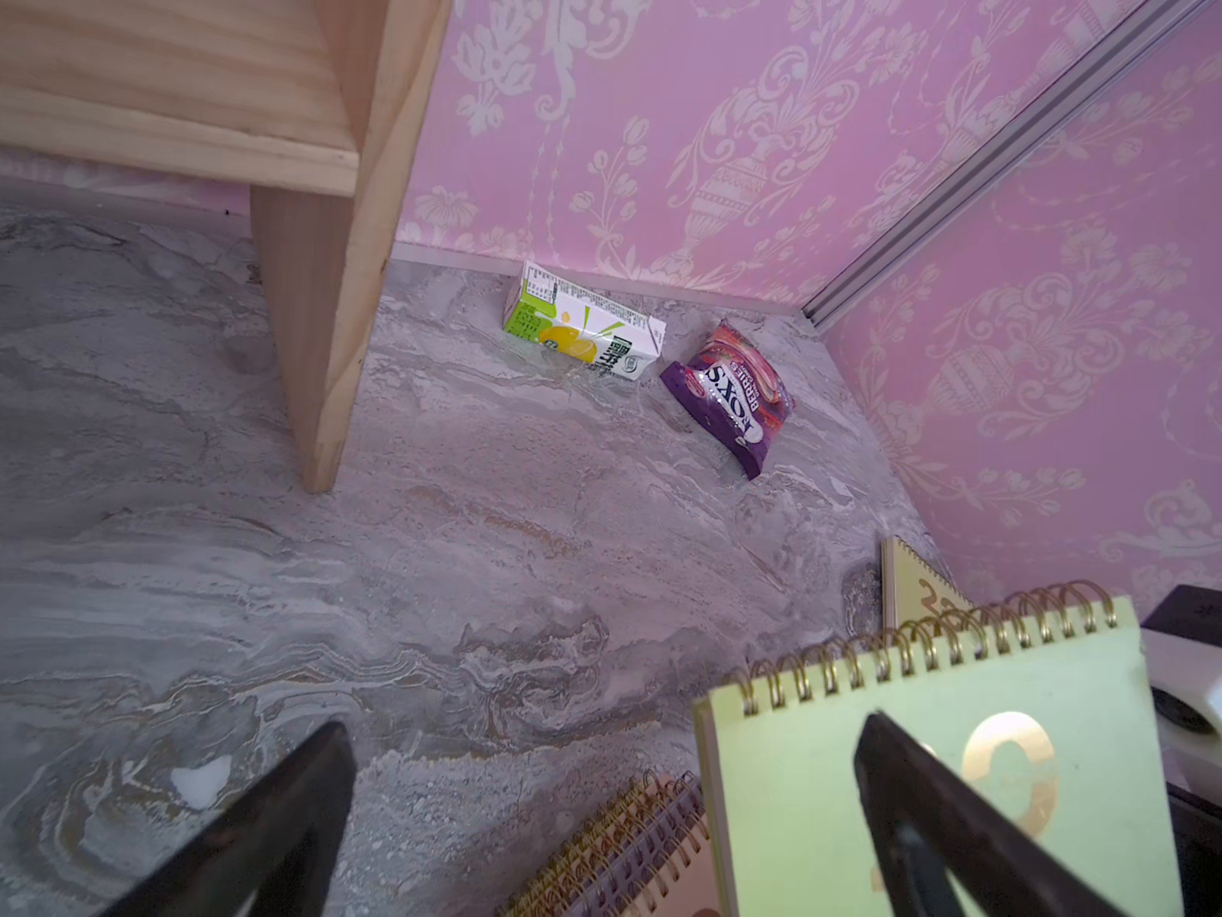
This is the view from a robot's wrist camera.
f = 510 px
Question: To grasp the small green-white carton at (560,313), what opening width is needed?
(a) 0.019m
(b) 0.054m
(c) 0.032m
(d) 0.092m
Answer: b

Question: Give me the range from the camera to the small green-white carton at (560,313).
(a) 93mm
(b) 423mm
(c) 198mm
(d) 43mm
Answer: b

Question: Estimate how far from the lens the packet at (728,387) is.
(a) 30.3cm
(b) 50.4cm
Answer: b

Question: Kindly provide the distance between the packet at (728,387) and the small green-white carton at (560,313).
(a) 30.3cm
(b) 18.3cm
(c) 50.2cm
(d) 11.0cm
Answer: b

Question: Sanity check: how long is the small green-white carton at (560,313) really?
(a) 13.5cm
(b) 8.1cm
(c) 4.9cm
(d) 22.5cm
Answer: a

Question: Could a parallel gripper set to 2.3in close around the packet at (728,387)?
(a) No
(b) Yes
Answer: a

